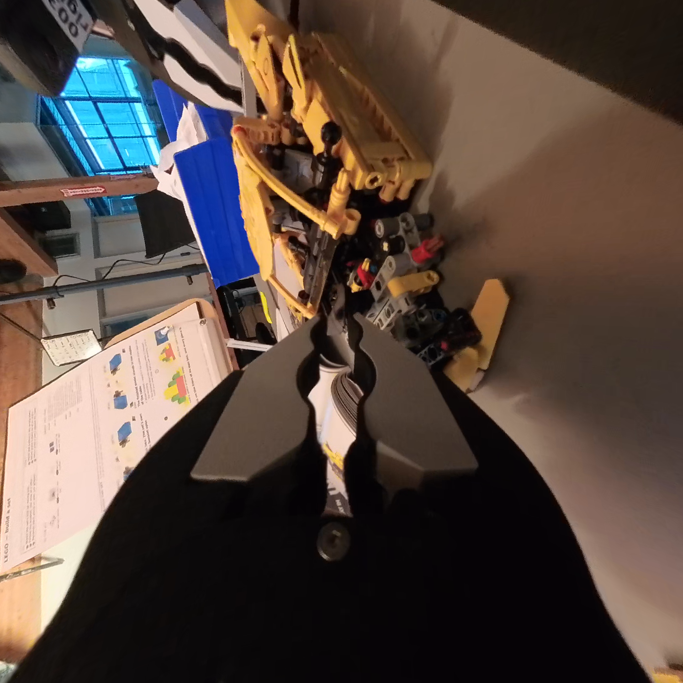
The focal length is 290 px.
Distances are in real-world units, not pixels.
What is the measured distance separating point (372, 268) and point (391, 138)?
0.189 ft

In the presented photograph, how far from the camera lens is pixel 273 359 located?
0.326 ft

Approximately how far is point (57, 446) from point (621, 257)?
732 millimetres

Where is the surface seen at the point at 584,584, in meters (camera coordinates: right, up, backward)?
(0.041, -0.041, -0.048)

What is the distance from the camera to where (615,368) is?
81 mm

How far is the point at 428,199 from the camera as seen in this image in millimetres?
128

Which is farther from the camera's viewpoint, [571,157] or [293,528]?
[571,157]

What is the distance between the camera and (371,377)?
0.316 ft

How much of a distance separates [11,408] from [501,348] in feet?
2.761

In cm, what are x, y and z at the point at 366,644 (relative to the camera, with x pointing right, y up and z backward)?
(0.3, -4.1, -3.9)

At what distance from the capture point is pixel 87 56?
4.402 metres

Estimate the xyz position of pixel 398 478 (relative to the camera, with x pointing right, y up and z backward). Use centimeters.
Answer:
(1.4, -3.3, -6.8)

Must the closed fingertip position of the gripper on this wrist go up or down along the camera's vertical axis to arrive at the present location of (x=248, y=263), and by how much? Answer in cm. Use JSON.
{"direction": "up", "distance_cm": 15.2}

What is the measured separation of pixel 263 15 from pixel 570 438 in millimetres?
244

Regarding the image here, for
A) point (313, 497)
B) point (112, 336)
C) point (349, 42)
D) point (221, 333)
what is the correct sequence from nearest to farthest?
point (349, 42), point (313, 497), point (221, 333), point (112, 336)

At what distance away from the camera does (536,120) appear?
0.082m

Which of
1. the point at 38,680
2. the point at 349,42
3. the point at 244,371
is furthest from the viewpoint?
the point at 349,42

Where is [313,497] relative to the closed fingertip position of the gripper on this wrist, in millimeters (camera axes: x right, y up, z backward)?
(-32, -192, -174)

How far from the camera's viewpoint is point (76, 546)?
9.450ft

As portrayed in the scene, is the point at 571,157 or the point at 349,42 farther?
the point at 349,42

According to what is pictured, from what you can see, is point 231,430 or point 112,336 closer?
point 231,430

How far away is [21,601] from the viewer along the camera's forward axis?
2591 mm

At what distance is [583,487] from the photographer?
3.93 inches

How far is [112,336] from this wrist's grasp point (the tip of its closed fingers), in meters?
4.959

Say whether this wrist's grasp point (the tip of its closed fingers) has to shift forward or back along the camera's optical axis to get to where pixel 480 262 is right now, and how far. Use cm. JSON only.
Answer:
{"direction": "back", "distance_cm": 4.0}
